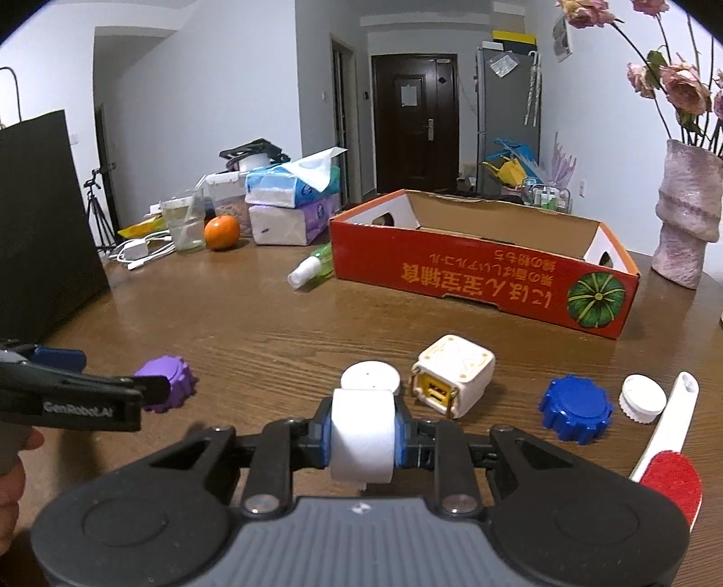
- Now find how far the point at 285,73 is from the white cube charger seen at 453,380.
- Roughly 2.929 m.
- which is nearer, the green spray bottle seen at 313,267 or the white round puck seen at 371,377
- The white round puck.
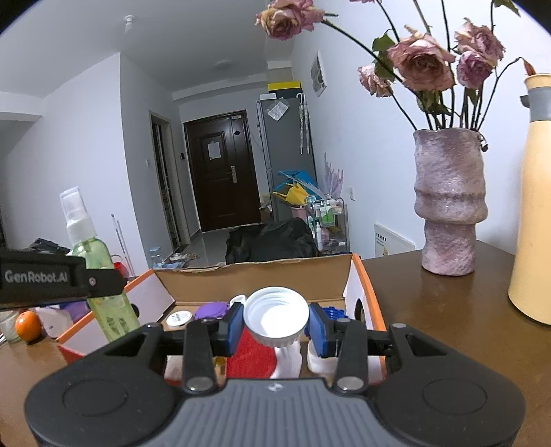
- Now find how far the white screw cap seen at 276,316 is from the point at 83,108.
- Roughly 3.279 m.
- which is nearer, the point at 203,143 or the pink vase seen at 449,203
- The pink vase seen at 449,203.
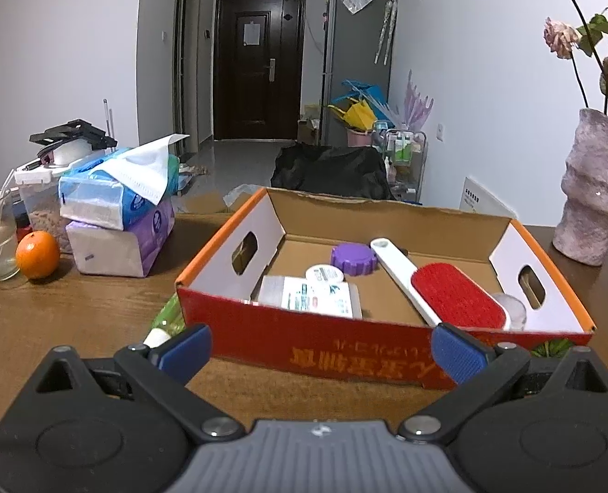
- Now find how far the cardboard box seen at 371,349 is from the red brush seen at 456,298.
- Roughly 0.093 m.
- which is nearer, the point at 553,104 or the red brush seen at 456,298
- The red brush seen at 456,298.
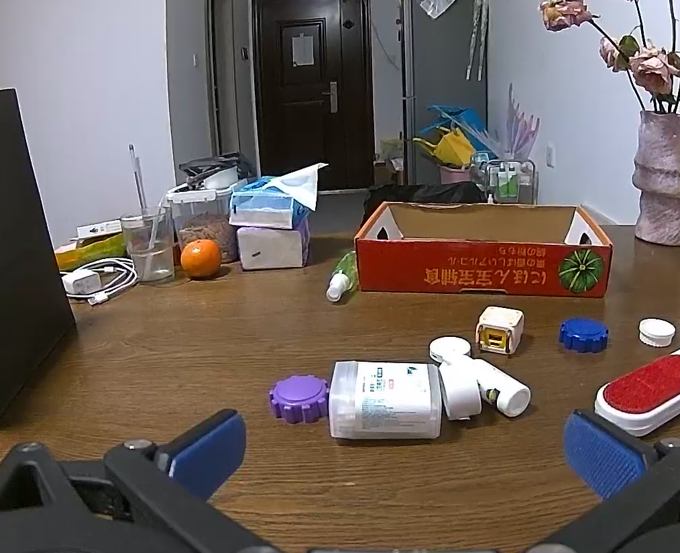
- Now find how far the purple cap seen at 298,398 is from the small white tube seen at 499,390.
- Roughly 0.165 m.
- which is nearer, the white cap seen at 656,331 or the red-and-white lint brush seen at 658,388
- The red-and-white lint brush.
